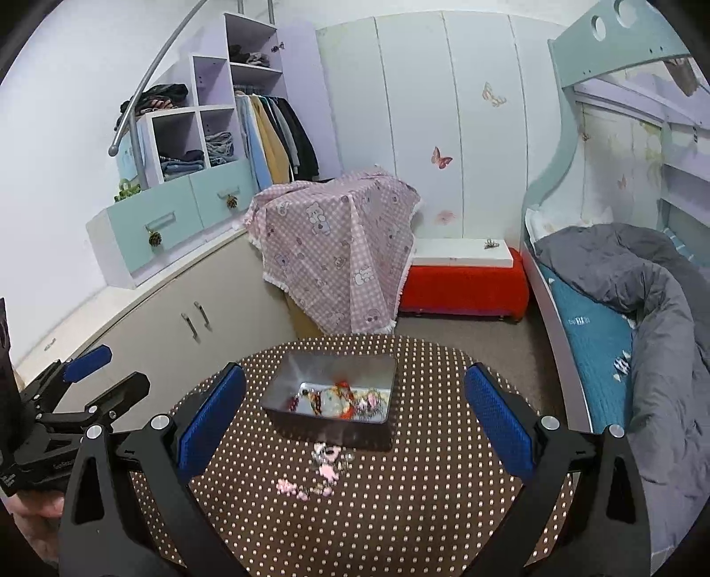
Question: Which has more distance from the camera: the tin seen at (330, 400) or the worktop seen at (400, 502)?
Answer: The farther one is the tin.

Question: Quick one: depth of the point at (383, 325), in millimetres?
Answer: The camera is 1055 mm from the point at (383, 325).

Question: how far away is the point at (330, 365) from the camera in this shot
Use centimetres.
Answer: I'd estimate 33.9 cm.

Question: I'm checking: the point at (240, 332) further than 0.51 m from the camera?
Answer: yes

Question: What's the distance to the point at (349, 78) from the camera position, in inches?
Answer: Close to 49.6 in.

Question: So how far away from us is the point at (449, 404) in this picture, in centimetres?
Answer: Close to 30.6 cm.

